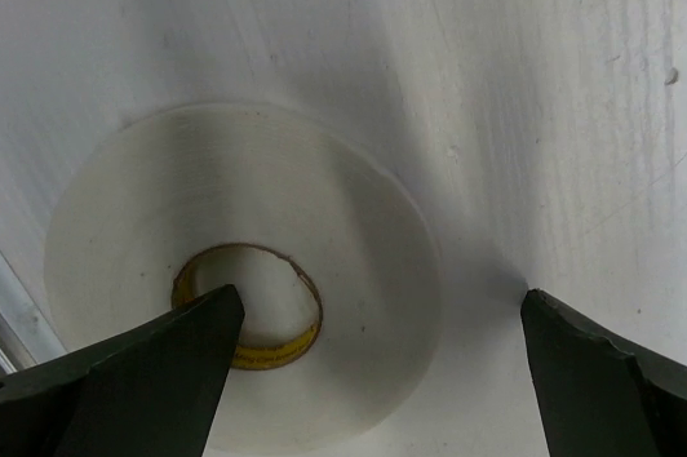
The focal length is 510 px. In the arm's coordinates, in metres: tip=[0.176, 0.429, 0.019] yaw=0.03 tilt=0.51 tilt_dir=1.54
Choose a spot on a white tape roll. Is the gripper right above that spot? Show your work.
White tape roll: at (196, 178)
Spot straight below the gripper: (380, 300)
Error right in the picture ≈ -0.047 m
Error up in the picture ≈ 0.037 m
Picture right, in the arm's axes = (cos(yaw), sin(yaw)) = (cos(0.03), sin(0.03)) = (1.000, 0.030)
Picture up, in the arm's axes = (-sin(yaw), cos(yaw)) = (-0.030, 1.000)
Move = error right × picture right + error up × picture up = -0.047 × (1.000, 0.030) + 0.037 × (-0.030, 1.000) = (-0.048, 0.036) m
New position = tip + move = (0.176, 0.429) + (-0.048, 0.036) = (0.128, 0.465) m
Distance to move = √((-0.048)² + 0.036²) = 0.060 m
Lined up (within 0.02 m)? 0.060 ≥ 0.02, so no
